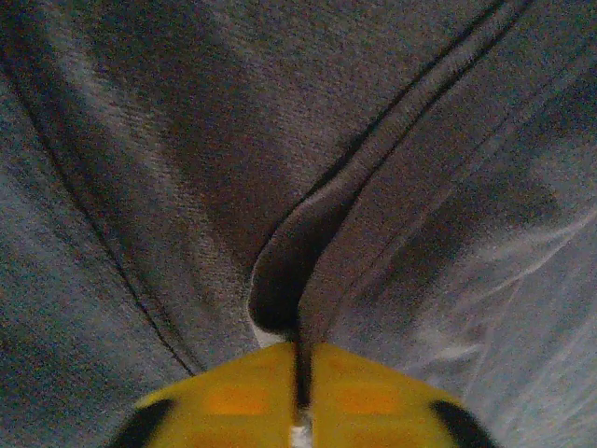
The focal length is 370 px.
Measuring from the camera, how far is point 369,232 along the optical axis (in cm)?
9.8

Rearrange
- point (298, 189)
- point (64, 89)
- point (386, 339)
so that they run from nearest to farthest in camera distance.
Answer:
point (64, 89), point (298, 189), point (386, 339)

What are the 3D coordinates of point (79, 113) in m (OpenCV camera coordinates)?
(-0.039, -0.020, 0.065)

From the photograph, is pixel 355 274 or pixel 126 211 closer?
pixel 126 211

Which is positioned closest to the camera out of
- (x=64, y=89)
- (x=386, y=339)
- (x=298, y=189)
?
(x=64, y=89)

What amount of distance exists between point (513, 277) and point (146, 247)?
0.123 meters

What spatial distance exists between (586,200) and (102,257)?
143 millimetres

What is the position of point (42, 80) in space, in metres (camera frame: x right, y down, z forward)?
(-0.043, -0.025, 0.062)

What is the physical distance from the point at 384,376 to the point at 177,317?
0.054 m

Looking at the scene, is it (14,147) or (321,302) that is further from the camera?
(321,302)

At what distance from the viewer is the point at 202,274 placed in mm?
92

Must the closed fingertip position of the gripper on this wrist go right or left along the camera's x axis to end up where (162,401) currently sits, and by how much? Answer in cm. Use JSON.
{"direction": "left", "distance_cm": 2.5}

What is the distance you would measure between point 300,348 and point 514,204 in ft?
0.248

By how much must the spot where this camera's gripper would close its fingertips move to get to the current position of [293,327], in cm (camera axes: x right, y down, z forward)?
(-0.2, -0.5, 1.2)

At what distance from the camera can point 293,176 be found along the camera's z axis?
0.278 feet

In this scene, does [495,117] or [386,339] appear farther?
[386,339]

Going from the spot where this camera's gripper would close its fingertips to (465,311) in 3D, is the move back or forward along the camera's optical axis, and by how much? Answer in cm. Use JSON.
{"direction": "forward", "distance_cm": 3.3}

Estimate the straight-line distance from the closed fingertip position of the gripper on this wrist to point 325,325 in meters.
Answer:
0.014

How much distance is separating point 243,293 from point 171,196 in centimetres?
3.4

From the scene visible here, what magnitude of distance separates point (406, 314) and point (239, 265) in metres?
0.055

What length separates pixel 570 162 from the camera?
109mm

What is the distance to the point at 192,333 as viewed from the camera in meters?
0.101

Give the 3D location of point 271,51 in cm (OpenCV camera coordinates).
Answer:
(-0.5, -3.4, 7.1)

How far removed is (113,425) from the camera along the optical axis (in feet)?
0.401

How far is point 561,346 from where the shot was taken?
0.185 m

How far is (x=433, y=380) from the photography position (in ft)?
0.494

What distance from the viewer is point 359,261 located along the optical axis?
0.101 meters
